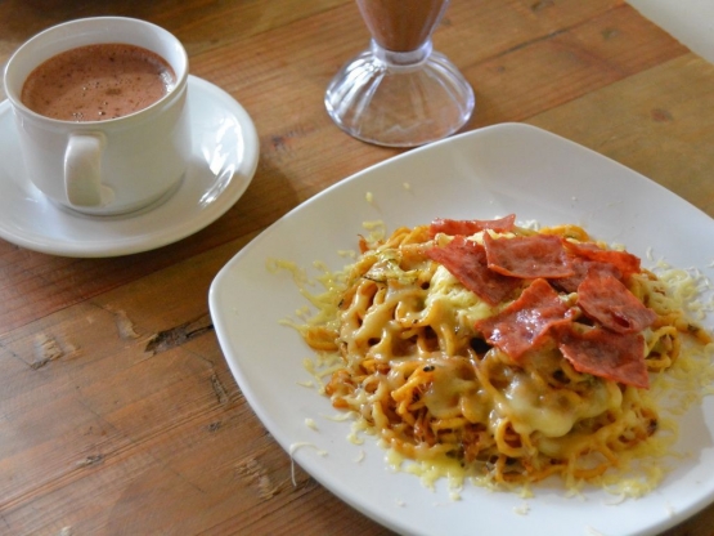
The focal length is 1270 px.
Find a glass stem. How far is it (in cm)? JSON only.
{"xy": [403, 56], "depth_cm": 67.2}
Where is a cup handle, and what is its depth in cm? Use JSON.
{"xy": [84, 169], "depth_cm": 55.0}
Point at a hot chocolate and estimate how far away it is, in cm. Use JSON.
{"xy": [97, 83], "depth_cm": 59.1}
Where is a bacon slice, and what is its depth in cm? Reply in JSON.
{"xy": [474, 269], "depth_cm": 53.2}
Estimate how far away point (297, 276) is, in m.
0.566
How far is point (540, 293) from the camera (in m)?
0.522
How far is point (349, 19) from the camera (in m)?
0.754
